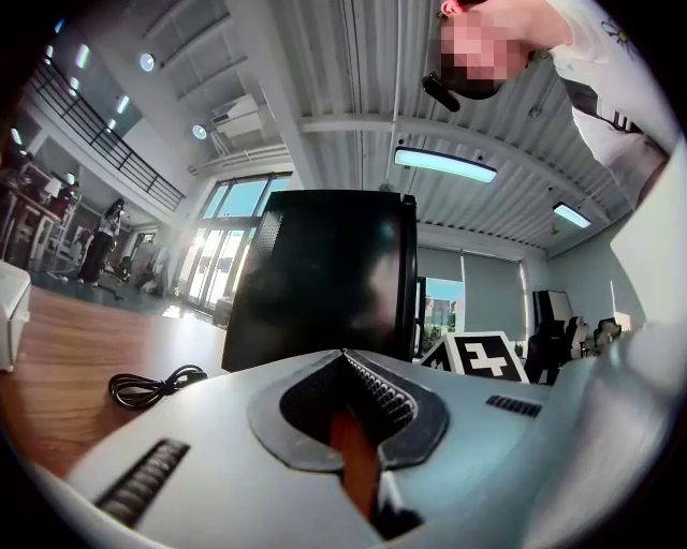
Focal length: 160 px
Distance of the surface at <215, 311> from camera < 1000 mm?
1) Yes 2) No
2) No
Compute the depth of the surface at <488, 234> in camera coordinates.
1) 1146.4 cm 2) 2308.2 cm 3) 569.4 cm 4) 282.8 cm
4) 282.8 cm
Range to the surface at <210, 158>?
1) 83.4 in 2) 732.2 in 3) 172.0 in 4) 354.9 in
3) 172.0 in
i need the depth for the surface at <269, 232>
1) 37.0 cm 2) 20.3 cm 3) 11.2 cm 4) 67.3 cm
1) 37.0 cm
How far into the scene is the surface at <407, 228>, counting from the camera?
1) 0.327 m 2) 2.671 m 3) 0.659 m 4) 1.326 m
1) 0.327 m
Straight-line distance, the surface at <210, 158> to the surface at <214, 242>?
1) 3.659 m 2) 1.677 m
1) 3.659 m
